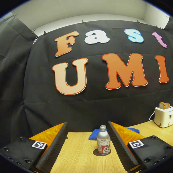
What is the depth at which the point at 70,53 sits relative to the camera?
2.187 feet

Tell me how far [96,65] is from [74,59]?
19.9 centimetres

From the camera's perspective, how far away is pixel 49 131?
10.2 cm

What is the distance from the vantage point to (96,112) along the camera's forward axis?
57.4 cm

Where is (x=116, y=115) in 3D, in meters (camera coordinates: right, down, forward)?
(0.229, 0.253, 0.561)

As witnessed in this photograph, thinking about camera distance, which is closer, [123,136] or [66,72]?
[123,136]

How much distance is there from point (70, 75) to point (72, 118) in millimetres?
382

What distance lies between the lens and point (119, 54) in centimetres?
59.3

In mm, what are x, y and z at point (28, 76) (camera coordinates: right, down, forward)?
(-552, -113, 644)

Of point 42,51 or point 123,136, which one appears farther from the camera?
point 42,51

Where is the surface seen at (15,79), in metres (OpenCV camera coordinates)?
(-0.613, -0.074, 0.515)

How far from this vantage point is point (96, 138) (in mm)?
439

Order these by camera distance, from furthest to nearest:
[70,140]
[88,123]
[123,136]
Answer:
[88,123] → [70,140] → [123,136]

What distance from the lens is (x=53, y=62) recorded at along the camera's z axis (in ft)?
2.191

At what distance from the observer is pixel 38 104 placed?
1.989 feet

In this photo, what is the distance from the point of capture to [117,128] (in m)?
0.111

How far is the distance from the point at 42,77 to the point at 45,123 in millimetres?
461

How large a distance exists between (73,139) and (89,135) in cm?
12.5

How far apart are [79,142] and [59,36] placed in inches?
43.64

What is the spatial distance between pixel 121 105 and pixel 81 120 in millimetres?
330

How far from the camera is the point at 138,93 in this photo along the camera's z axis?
55.4cm

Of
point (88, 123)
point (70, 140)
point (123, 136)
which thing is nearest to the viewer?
point (123, 136)

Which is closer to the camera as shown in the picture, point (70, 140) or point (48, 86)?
point (70, 140)
